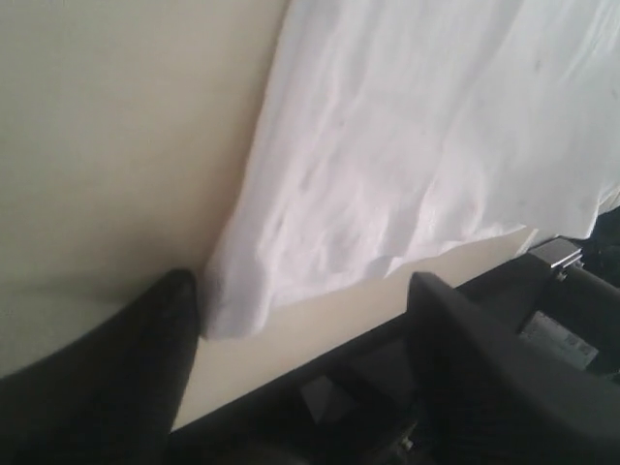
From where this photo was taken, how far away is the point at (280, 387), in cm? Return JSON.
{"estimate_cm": 20.6}
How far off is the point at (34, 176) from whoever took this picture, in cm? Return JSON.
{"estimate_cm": 8.6}
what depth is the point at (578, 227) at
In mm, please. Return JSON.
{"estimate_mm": 312}
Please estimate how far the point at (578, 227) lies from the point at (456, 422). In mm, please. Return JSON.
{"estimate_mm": 268}
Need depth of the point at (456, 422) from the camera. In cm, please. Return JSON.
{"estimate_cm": 8.9}
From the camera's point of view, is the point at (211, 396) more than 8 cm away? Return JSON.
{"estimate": true}
